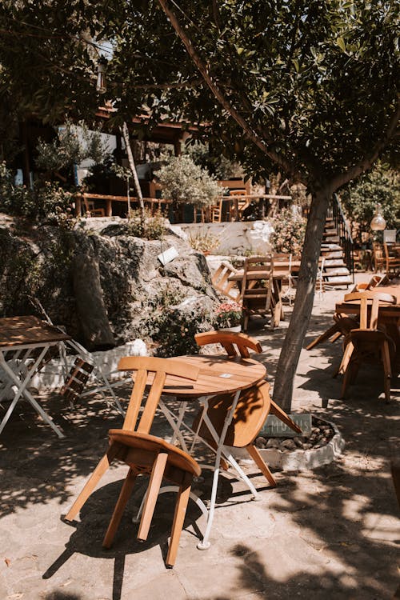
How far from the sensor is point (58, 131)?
1594cm

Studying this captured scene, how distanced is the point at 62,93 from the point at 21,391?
9.17 ft

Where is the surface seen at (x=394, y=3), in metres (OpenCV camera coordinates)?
(1.65, -2.52, 4.62)

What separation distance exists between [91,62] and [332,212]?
1597 centimetres

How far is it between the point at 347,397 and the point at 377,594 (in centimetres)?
356

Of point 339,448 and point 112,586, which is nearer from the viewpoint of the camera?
point 112,586

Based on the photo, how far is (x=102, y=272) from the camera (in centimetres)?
910

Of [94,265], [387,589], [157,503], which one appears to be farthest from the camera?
[94,265]

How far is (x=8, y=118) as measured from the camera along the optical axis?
13.6 m

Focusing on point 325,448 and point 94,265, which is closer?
point 325,448

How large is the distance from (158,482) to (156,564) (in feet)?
1.99

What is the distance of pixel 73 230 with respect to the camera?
899 centimetres

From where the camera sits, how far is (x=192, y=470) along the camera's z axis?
307 cm

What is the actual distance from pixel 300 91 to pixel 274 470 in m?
3.25

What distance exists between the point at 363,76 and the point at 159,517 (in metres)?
4.01

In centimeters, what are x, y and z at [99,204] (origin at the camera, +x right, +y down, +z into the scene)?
(-338, -322, 1830)

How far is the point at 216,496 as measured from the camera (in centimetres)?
396

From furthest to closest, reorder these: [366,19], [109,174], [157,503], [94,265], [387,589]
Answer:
[109,174]
[94,265]
[366,19]
[157,503]
[387,589]

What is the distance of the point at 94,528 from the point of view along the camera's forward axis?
139 inches

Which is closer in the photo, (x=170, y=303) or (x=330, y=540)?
(x=330, y=540)

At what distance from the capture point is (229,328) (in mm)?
9305

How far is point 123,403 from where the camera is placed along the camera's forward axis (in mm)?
6402

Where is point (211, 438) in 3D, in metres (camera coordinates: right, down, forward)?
(0.08, 1.01, 3.98)
